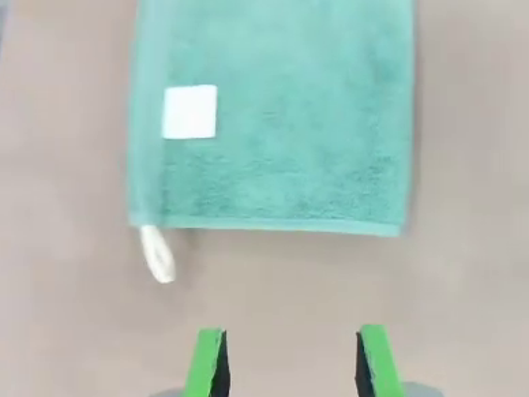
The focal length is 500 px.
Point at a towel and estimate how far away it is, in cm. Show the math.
Position in the image: (282, 66)
Edge pixels: (131, 85), (413, 85)
Span in the image = 413 - 131 = 282 px
Real span ≈ 17.3 cm
Distance from the camera = focal length · real span / span in the image = 500 · 17.3 / 282 = 30.7 cm
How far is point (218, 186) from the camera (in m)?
0.29
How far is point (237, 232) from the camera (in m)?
0.30
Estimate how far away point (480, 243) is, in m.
0.32
